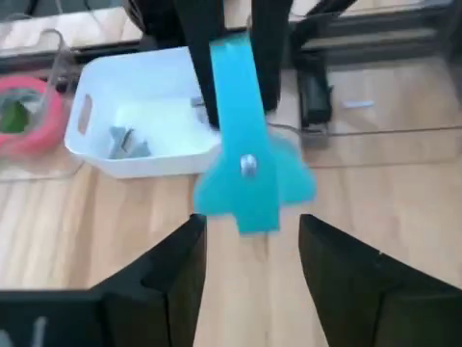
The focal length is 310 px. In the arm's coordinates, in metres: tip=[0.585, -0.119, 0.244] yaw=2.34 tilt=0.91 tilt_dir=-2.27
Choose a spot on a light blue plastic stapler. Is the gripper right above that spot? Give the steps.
Light blue plastic stapler: pixel (257, 179)
Where the gripper would land: (269, 319)
Gap right in the picture ~ 0.002 m
Gap up in the picture ~ 0.009 m
Picture right, in the arm's axes = (cos(yaw), sin(yaw)) = (cos(2.34), sin(2.34)) = (-0.696, 0.718)
Picture up, in the arm's axes = (-sin(yaw), cos(yaw)) = (-0.718, -0.696)
Move = gap right * picture right + gap up * picture up = 0.002 * (-0.696, 0.718) + 0.009 * (-0.718, -0.696) = (-0.008, -0.005) m
Target = tip + move = (0.585, -0.119) + (-0.008, -0.005) = (0.577, -0.124) m
Distance to move = sqrt((-0.008)**2 + (-0.005)**2) = 0.009 m
Lined up (within 0.02 m)? 0.009 < 0.02, so yes
